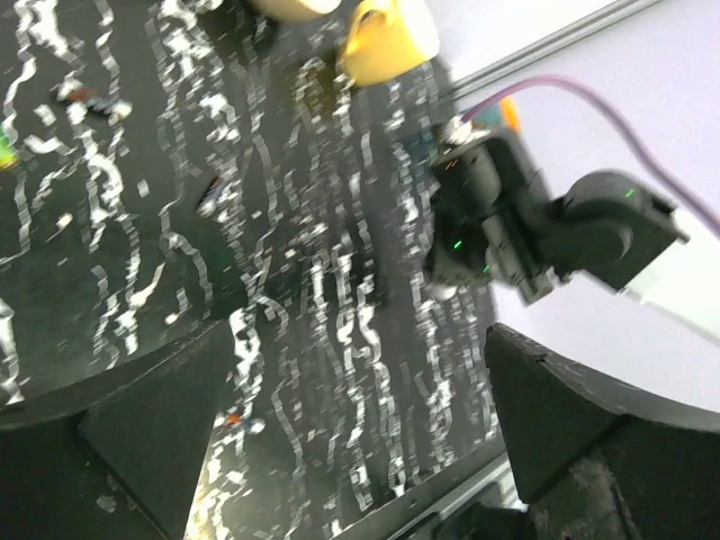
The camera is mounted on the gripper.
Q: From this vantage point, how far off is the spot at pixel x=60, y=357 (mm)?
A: 249mm
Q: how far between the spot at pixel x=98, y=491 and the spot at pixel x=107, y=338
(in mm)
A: 227mm
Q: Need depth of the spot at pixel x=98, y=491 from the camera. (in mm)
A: 75mm
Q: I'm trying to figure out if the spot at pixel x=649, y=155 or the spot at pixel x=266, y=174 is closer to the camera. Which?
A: the spot at pixel x=266, y=174
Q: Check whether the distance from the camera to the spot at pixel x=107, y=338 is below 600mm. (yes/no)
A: yes
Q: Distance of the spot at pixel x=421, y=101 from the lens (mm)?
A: 737mm
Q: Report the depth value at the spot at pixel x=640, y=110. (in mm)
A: 735mm
